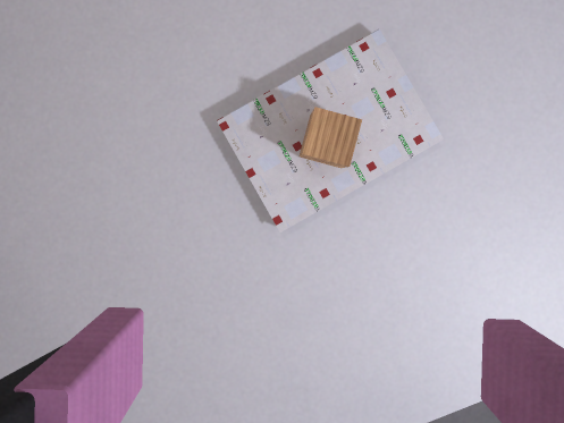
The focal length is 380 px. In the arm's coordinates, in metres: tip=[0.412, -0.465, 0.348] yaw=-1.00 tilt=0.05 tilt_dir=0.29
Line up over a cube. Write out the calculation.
Cube: pixel (330, 137)
Spot straight below the gripper: (281, 226)
Gap right in the image ≈ 0.039 m
Gap up in the image ≈ 0.082 m
Image right, in the arm's axes = (cos(yaw), sin(yaw)) = (cos(-1.00), sin(-1.00)) = (0.540, -0.841)
Image up, in the arm's axes = (-sin(yaw), cos(yaw)) = (0.841, 0.540)
Move = gap right · image right + gap up · image up = 0.039 · (0.540, -0.841) + 0.082 · (0.841, 0.540) = (0.090, 0.011) m
Target = tip + move = (0.412, -0.465) + (0.090, 0.011) = (0.502, -0.454) m
Distance to move = √(0.090² + 0.011²) = 0.091 m
Lined up before the move (within 0.02 m)? 0.091 ≥ 0.02, so no
